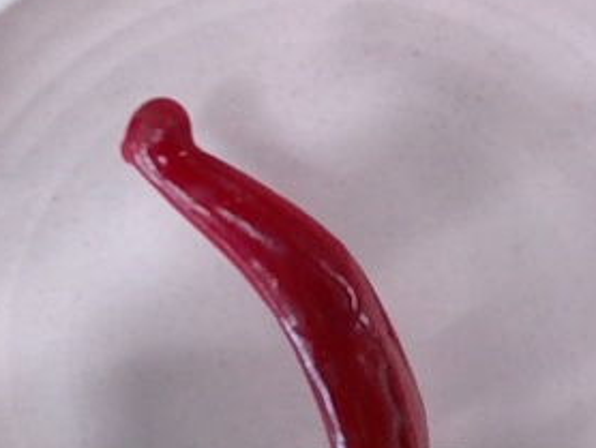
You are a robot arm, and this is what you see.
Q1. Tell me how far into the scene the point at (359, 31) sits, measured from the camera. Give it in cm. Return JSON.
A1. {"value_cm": 16.5}

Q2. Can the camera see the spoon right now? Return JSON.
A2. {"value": false}

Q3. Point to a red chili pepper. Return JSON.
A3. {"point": [303, 292]}

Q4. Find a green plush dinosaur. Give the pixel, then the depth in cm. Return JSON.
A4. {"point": null, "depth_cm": null}

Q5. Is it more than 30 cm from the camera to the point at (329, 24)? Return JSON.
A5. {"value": false}

